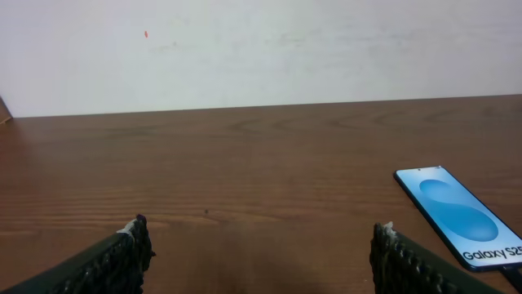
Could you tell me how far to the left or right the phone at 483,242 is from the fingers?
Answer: Right 9.1 inches.
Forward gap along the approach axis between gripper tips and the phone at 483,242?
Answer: Approximately 5.2 inches.
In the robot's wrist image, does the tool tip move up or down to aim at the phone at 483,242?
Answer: Down.
